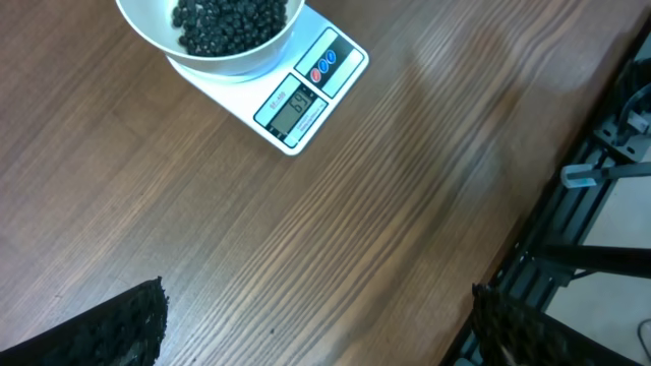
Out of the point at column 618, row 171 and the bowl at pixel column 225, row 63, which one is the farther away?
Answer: point at column 618, row 171
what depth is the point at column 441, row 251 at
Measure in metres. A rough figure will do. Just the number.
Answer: 0.37
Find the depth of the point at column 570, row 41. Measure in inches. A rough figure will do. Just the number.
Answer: 17
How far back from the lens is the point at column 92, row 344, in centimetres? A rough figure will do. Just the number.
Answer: 7
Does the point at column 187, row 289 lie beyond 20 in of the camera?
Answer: No.
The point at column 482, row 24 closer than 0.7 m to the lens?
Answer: Yes.
